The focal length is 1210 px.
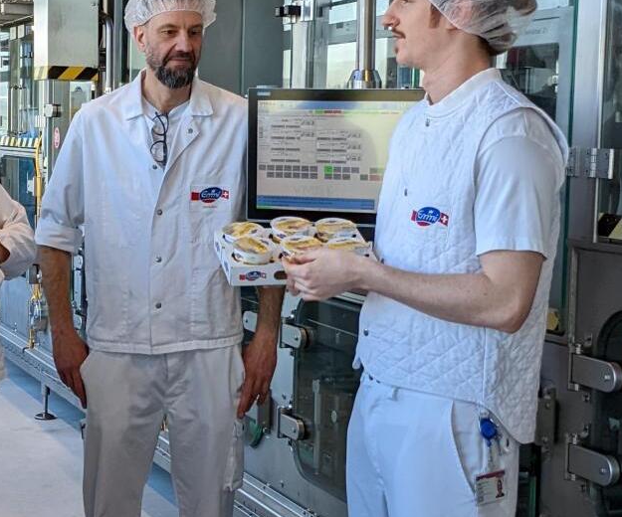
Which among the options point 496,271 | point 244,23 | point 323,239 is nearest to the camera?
point 496,271

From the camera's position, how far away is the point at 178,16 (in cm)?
286

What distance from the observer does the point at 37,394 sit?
6.44m

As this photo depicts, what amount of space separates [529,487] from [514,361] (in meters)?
0.74

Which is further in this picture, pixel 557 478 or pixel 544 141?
pixel 557 478

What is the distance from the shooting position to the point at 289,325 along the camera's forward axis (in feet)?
12.3

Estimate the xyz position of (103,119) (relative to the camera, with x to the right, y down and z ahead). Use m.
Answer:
(-0.49, -0.33, 2.89)

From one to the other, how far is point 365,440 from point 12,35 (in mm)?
5492

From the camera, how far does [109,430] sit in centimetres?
283

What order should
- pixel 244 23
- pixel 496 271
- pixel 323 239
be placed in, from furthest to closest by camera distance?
pixel 244 23, pixel 323 239, pixel 496 271

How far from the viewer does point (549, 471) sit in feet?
9.02

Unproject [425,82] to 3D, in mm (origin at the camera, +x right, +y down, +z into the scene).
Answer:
(215, -332, 2300)

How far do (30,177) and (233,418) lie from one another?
3.89 m

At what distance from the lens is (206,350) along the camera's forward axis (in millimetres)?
2830

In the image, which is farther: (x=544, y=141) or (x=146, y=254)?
(x=146, y=254)

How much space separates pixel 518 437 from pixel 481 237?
14.6 inches

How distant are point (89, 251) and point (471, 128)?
1143 millimetres

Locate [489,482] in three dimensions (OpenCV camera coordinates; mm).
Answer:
(308, 388, 2113)

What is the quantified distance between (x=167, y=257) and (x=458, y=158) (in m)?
0.92

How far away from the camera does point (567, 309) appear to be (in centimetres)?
267

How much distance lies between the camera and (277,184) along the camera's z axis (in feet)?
9.15

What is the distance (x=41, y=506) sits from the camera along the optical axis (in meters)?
4.53
